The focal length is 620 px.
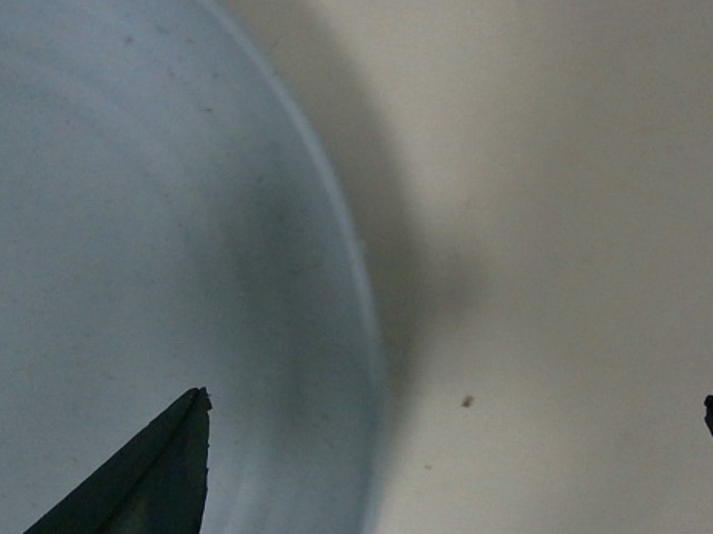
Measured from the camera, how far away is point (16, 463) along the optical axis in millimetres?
144

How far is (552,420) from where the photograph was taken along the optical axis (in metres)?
0.143

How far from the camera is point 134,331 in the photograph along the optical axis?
143 mm

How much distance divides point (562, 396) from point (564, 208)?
0.045m

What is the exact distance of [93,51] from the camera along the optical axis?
142 mm

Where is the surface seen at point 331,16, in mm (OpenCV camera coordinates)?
(-6, -62, 149)

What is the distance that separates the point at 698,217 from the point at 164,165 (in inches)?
5.02

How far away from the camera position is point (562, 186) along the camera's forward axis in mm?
146

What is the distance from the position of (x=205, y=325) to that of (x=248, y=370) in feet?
0.047

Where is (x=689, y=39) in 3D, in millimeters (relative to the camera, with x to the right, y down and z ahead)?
(83, -57, 147)

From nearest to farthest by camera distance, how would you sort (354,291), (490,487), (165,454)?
(165,454)
(354,291)
(490,487)

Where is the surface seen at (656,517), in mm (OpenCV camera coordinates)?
(70, 59, 141)

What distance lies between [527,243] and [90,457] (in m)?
0.113

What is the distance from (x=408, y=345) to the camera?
0.479 ft

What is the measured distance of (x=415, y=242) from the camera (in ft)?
0.482

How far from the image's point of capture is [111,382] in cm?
14.3

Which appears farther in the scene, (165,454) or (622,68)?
(622,68)

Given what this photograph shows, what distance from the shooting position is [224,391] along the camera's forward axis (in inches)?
5.55

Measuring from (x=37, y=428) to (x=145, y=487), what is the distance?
0.076 meters

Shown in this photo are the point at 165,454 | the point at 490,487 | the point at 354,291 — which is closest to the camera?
the point at 165,454

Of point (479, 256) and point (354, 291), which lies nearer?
point (354, 291)

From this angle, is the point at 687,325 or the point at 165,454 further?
the point at 687,325

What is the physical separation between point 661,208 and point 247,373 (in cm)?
10.6
